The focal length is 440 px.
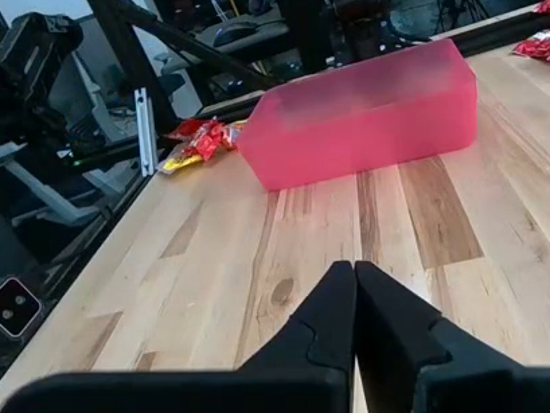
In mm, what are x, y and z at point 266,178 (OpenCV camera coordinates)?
(-8, -31, 488)

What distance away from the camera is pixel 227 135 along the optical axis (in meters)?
0.66

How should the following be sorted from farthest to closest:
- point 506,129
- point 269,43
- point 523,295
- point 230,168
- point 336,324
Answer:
point 269,43 → point 230,168 → point 506,129 → point 523,295 → point 336,324

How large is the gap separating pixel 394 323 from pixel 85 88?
2152 mm

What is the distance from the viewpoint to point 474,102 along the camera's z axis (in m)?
0.40

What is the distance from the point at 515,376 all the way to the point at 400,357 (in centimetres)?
3.2

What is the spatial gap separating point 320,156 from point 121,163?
50.5 centimetres

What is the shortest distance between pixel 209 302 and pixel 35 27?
0.67m

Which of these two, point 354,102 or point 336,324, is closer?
point 336,324

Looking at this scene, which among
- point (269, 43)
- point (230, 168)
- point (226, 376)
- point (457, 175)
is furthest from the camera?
point (269, 43)

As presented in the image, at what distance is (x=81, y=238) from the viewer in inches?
22.01

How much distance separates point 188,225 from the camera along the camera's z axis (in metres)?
0.51

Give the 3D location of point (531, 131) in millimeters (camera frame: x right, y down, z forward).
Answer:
(254, -75, 407)

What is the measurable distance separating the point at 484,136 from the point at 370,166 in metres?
0.12

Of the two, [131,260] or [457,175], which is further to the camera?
[131,260]

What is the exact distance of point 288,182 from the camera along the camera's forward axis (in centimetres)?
48.5

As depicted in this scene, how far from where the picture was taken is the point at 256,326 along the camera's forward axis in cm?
32.7

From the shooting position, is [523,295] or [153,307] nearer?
[523,295]

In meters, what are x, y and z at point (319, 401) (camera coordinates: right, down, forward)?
(0.004, 0.015, 0.034)

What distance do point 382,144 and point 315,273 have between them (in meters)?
0.17

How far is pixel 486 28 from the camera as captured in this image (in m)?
0.68

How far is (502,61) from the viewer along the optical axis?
57.9 cm

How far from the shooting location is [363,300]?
0.08 meters
